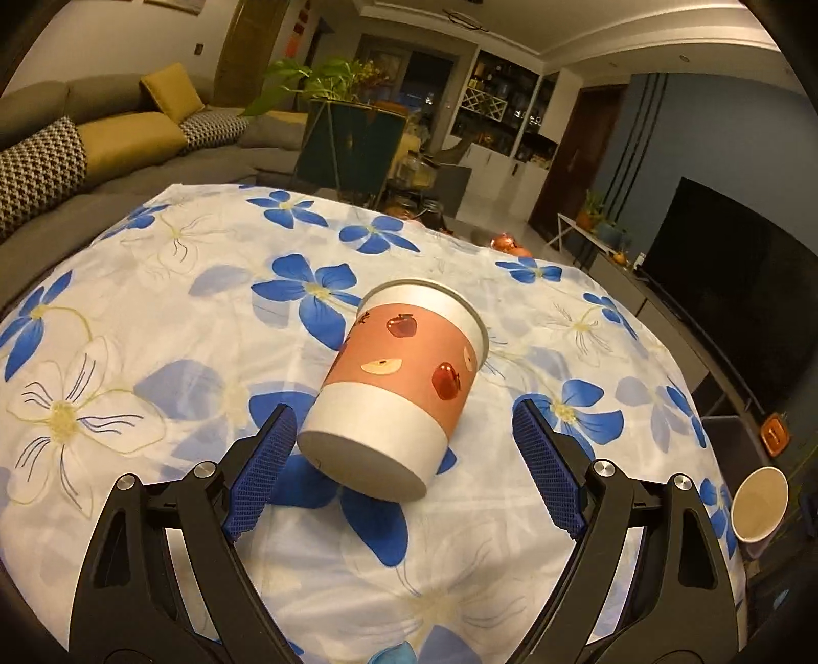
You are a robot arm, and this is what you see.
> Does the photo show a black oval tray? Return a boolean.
false
> In the real world, how wide is the apple-print cup located at <396, 388>? Roughly is fine. Answer 'can't see it' if you can't see it.
5 centimetres
